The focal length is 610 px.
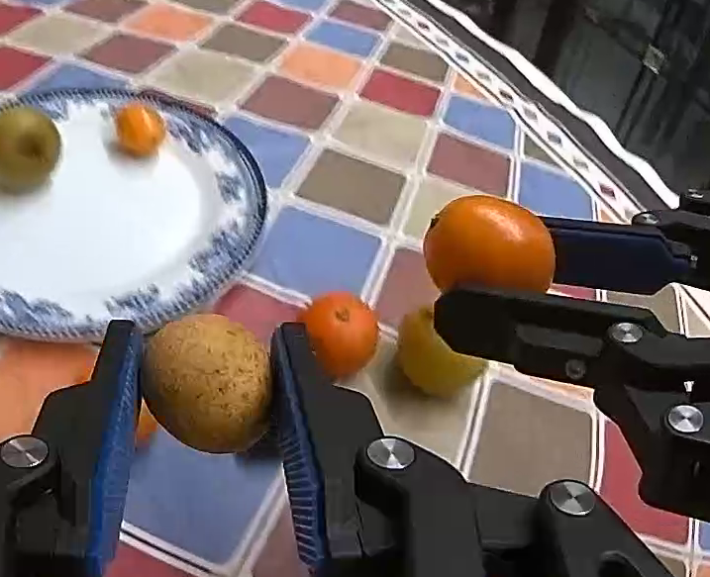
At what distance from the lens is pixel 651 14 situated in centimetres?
127.1

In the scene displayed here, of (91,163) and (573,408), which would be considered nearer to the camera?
(573,408)

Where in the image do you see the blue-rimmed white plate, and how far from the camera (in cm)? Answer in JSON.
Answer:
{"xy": [95, 251], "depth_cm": 31.0}

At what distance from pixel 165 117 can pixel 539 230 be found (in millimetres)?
312

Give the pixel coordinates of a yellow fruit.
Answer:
(434, 355)

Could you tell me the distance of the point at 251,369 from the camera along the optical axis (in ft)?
0.37

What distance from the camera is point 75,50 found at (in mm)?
449

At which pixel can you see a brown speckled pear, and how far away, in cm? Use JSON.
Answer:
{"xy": [209, 382], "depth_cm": 10.9}

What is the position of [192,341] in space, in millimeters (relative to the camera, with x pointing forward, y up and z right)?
(112, -10, -30)

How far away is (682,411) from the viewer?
103 mm

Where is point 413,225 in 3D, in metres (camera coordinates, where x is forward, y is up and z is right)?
(0.396, 0.040, 0.038)

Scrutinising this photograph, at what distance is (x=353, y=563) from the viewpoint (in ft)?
0.26

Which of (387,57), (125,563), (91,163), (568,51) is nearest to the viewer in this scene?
(125,563)

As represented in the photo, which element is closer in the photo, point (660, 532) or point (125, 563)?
point (125, 563)

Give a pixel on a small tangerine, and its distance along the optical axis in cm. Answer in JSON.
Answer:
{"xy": [140, 130], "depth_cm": 35.6}

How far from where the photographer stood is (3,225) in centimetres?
30.2

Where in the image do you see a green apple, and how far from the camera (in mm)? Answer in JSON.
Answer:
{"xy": [23, 147], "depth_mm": 302}

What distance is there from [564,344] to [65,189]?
0.31 meters

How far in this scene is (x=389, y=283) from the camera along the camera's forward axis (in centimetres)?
35.4

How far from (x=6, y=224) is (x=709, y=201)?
0.34m

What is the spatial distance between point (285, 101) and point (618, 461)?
1.154ft

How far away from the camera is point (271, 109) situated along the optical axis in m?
0.45
